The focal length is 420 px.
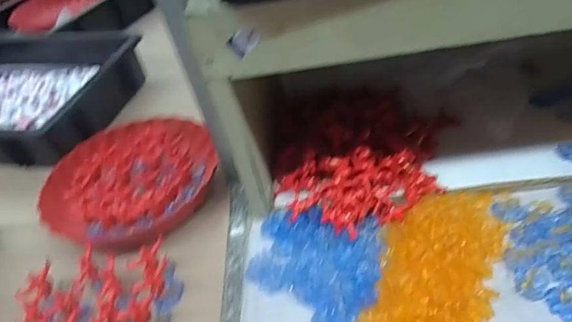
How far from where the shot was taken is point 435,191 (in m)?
0.509

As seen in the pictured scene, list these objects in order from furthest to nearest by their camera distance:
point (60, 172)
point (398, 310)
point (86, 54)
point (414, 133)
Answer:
point (86, 54)
point (60, 172)
point (414, 133)
point (398, 310)

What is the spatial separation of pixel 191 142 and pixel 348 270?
1.046ft

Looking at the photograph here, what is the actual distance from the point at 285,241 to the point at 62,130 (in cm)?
41.8

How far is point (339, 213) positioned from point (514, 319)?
208 millimetres

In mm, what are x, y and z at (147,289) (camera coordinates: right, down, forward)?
(-149, 138, 453)

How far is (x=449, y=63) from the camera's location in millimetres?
612

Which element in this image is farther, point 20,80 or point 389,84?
point 20,80

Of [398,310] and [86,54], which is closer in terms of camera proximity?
[398,310]

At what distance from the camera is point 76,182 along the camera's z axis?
0.599 metres

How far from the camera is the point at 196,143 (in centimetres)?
63.9

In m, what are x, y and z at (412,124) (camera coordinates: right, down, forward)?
(0.172, -0.049, 0.561)

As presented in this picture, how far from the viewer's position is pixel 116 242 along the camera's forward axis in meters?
0.494

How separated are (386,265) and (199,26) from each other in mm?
308

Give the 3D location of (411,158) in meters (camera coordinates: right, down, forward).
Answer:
(0.159, -0.003, 0.520)

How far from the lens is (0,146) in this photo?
2.236 feet

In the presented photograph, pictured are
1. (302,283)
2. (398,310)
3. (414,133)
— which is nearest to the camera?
(398,310)

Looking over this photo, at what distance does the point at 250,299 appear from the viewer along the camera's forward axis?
17.89 inches

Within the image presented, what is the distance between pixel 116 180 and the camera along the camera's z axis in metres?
0.584

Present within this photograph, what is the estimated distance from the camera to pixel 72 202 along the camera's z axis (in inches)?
22.85

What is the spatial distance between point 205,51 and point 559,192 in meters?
0.435

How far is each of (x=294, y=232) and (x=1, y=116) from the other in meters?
0.610

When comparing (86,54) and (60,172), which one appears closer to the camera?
(60,172)
